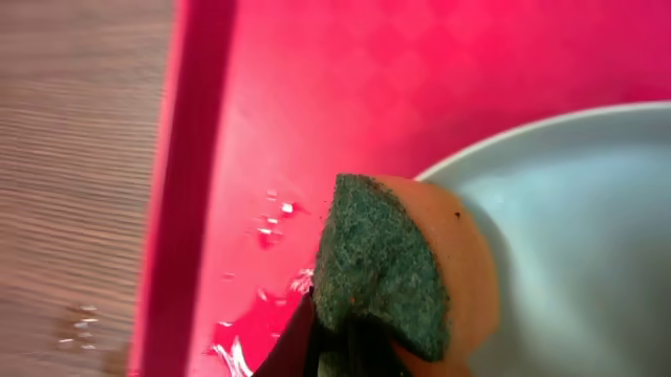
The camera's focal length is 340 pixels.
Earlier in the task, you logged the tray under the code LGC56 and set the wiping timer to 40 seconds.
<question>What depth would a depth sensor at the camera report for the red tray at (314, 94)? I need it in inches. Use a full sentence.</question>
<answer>The z-distance from the camera to the red tray at (314, 94) is 4.7 inches.</answer>
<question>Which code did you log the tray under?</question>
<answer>You logged the tray under the code LGC56.</answer>
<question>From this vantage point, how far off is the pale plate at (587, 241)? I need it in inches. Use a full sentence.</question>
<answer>The camera sees the pale plate at (587, 241) at a depth of 3.7 inches.</answer>
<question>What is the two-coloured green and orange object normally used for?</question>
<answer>It is a sponge normally used for scrubbing and washing dishes.</answer>
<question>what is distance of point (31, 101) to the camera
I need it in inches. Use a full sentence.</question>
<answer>Looking through the camera, point (31, 101) is about 6.0 inches away.</answer>
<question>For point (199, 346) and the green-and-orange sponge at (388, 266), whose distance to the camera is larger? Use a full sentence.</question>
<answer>Looking at point (199, 346) and the green-and-orange sponge at (388, 266), the one further back is point (199, 346).</answer>
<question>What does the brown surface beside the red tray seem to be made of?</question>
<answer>Wood or a wood-look material</answer>
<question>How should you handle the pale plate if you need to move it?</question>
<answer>Grip it gently but securely by the rim and keep it level, so it doesn't slip or chip.</answer>
